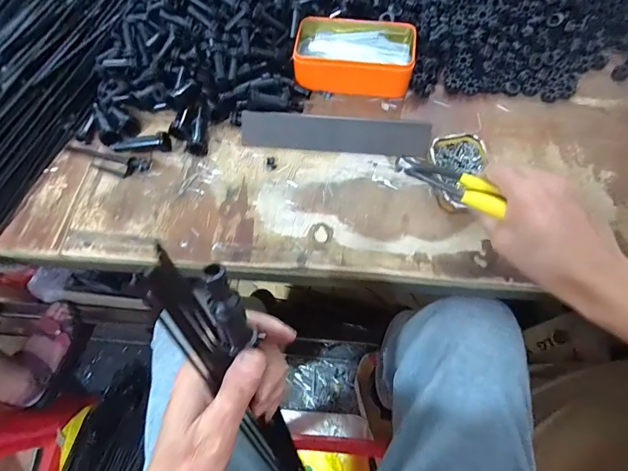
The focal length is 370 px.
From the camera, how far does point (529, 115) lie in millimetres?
441

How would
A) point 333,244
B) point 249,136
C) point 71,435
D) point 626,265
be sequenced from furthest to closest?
point 71,435 → point 249,136 → point 333,244 → point 626,265

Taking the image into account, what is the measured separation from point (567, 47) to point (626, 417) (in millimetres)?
530

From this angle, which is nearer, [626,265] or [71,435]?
[626,265]

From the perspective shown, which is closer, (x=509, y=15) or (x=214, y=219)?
(x=214, y=219)

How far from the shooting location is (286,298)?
1096 millimetres

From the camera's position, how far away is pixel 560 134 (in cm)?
42.9

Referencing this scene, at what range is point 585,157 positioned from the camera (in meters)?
0.415

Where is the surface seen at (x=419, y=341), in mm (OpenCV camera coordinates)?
(134, 135, 466)

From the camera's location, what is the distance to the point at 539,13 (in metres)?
0.456

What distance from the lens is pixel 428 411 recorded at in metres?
0.417

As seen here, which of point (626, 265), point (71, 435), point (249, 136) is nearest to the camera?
point (626, 265)

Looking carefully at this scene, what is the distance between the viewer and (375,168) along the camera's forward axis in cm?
42.4

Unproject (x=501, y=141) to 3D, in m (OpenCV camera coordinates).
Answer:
(0.220, -0.111, 0.432)

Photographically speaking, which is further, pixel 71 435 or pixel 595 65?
pixel 71 435

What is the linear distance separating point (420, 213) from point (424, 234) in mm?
24

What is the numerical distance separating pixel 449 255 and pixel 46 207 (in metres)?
0.446

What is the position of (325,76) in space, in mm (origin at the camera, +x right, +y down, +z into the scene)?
(14, -196, 451)

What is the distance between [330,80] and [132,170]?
0.261m

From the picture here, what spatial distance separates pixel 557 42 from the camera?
17.99 inches

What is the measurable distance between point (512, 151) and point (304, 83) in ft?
0.857

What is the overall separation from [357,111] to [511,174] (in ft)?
0.733

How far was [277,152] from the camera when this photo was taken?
17.16 inches
